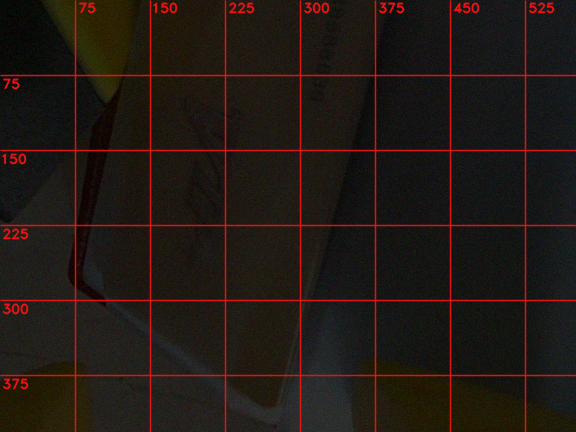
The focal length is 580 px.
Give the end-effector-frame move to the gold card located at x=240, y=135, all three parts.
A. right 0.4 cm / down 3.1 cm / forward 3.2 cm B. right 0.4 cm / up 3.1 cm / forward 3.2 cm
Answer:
B.
